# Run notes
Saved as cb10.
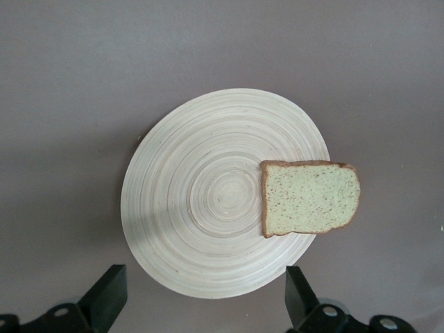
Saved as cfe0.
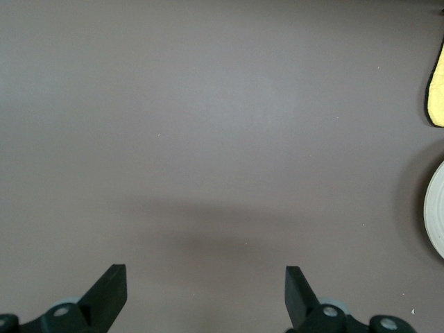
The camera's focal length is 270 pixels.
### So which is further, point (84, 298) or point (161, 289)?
point (161, 289)

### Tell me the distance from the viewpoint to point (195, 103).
55.2 cm

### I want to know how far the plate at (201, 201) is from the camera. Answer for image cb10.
37.0 cm

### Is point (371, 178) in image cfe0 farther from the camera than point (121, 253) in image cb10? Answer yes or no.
yes

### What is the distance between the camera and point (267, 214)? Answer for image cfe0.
56.8 cm

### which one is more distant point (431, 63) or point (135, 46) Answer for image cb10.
point (431, 63)

